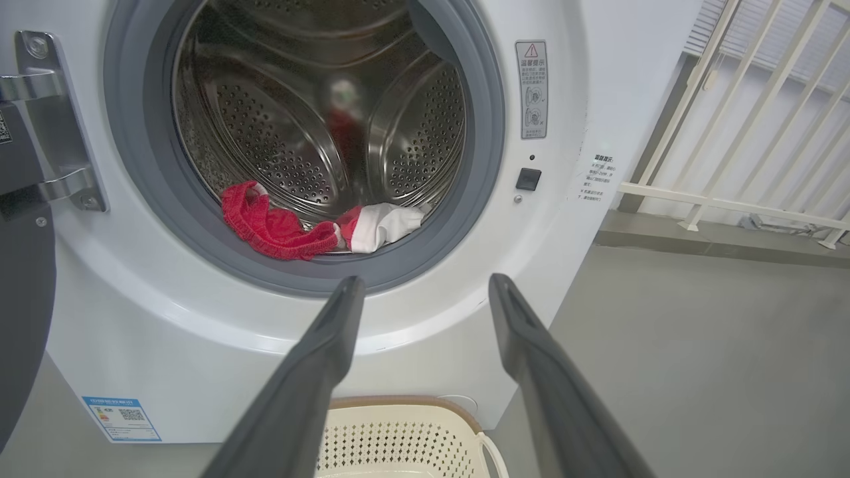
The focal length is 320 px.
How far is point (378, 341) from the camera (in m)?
0.41
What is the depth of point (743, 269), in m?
1.44
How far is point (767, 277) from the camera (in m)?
1.41
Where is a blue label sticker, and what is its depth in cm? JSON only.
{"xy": [119, 413], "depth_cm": 41.0}
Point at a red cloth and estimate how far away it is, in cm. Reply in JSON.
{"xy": [267, 228], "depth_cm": 39.8}
